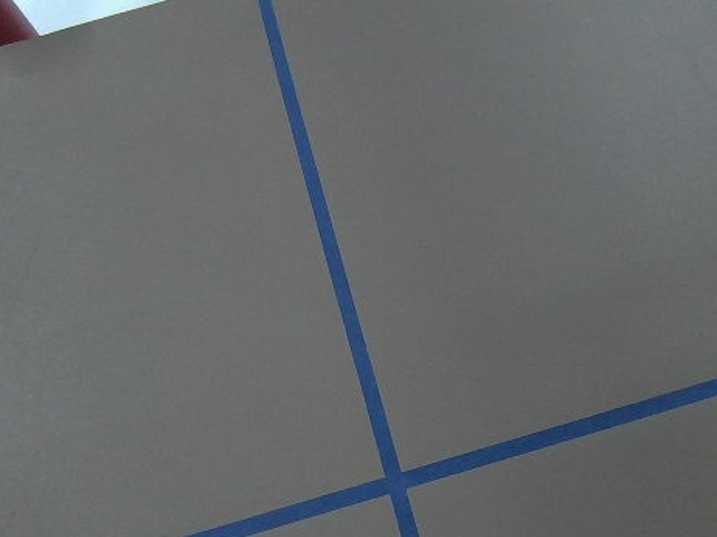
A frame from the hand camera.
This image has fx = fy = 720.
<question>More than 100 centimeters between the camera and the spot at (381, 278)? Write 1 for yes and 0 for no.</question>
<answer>0</answer>
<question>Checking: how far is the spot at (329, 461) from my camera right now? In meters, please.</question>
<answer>approx. 0.432 meters</answer>
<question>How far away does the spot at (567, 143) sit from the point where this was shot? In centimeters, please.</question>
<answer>approx. 49.5 centimeters</answer>
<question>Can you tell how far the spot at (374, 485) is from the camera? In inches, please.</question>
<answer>approx. 16.7 inches</answer>
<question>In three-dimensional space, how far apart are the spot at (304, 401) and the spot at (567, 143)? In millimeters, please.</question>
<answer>approx. 249 millimeters</answer>
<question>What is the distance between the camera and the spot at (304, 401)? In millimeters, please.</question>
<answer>approx. 448 millimeters</answer>
